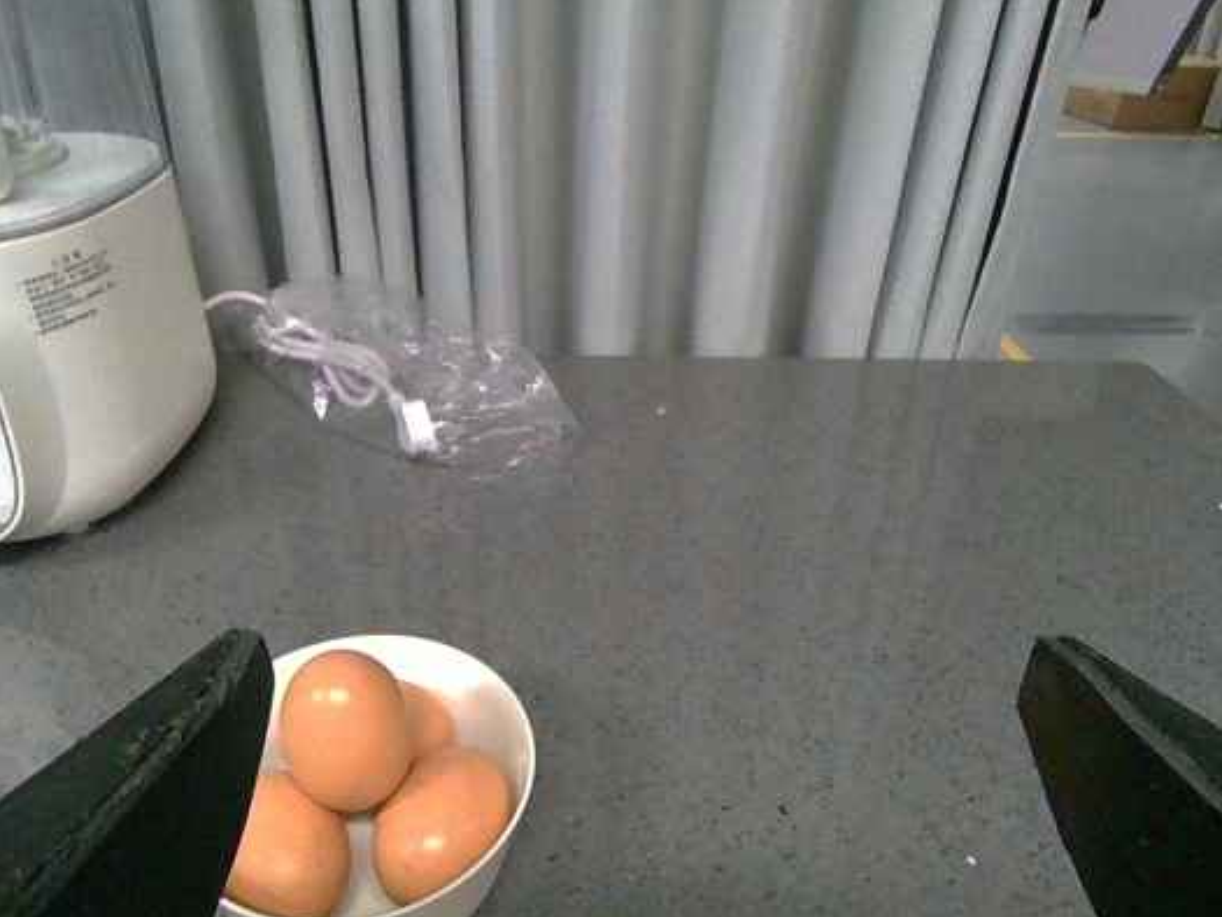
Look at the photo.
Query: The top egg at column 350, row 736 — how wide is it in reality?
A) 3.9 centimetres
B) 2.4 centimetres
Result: A
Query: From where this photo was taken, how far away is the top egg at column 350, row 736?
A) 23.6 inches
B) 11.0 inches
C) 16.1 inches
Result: B
